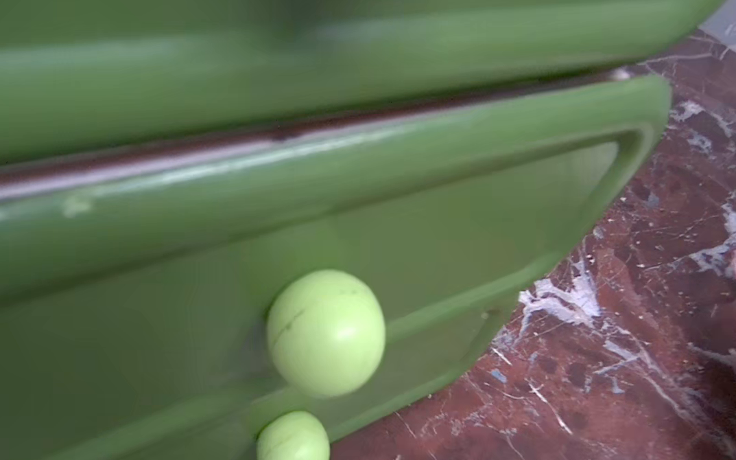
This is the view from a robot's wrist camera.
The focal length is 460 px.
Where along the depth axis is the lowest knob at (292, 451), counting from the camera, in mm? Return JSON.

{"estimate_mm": 132}

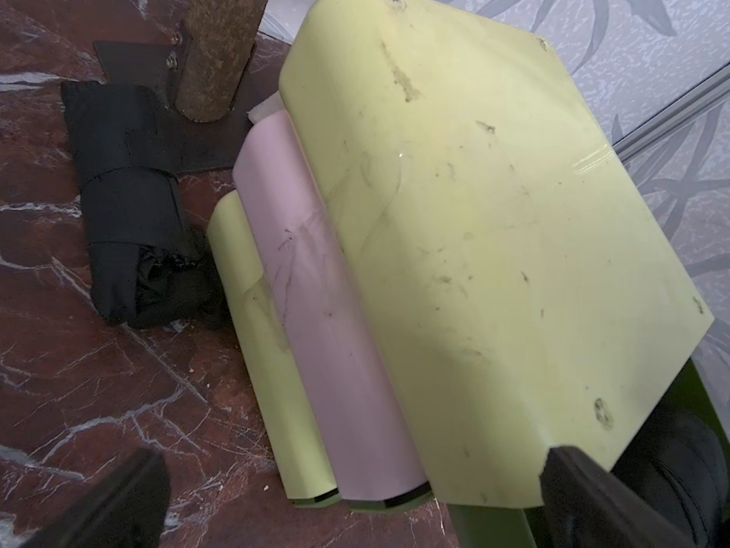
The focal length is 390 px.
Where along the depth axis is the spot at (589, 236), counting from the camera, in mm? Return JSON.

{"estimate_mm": 177}

